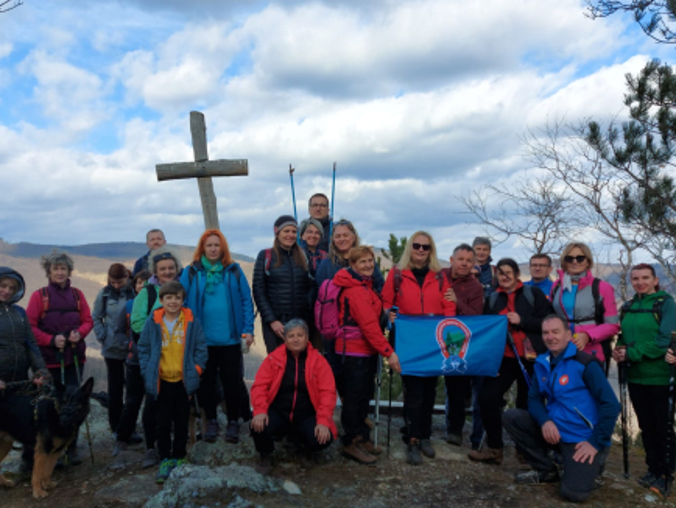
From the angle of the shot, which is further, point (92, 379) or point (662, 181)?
point (662, 181)

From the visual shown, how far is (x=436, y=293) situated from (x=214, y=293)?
7.96 ft

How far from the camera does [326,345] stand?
678 cm

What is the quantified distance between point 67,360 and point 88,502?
186 centimetres

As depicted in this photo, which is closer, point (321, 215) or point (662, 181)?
point (321, 215)

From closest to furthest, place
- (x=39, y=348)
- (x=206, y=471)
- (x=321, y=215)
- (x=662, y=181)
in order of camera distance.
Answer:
(x=206, y=471) → (x=39, y=348) → (x=321, y=215) → (x=662, y=181)

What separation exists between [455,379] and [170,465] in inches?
127

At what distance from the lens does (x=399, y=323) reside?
6.50 meters

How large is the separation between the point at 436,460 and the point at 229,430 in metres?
2.29

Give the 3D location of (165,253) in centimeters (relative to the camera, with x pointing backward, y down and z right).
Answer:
(-683, -1, -202)

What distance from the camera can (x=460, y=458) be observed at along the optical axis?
652 cm

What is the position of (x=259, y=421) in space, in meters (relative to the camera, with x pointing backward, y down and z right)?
(-5.65, 1.63, -0.77)

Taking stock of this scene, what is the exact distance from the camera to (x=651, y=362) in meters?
5.75

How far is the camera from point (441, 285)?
6505 mm

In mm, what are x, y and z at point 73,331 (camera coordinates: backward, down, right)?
(-6463, 863, -2950)

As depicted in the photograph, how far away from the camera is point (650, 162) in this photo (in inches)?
486

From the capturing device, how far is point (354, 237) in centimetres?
682

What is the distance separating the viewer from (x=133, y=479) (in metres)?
5.74

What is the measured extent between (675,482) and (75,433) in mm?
6431

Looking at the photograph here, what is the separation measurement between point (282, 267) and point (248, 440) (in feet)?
6.45

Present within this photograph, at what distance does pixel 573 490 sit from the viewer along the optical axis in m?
5.44

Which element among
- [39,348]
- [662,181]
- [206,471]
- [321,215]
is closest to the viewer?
[206,471]

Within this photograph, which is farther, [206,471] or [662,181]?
[662,181]
